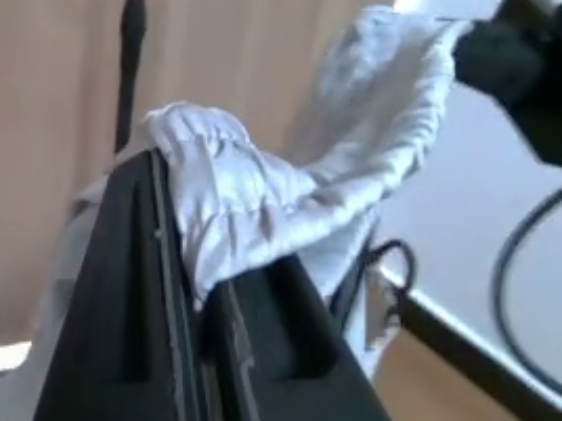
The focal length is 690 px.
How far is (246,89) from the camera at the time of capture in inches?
52.60

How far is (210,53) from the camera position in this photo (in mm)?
1210

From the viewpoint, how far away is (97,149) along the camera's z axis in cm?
114.0

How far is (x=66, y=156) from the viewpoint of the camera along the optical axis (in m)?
1.10

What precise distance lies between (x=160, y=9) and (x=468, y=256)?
905 millimetres

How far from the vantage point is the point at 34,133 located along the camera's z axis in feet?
3.37

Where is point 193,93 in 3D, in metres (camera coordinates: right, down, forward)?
(-0.159, -0.214, 1.231)

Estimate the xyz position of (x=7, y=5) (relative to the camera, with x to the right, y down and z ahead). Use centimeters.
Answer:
(-37.2, -28.5, 88.3)

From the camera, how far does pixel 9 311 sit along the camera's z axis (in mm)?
1191

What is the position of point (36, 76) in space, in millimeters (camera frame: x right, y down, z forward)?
(-364, -204, 977)

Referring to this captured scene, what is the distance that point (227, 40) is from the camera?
1.23 meters

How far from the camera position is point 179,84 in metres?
1.19

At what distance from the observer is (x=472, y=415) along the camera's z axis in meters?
1.54
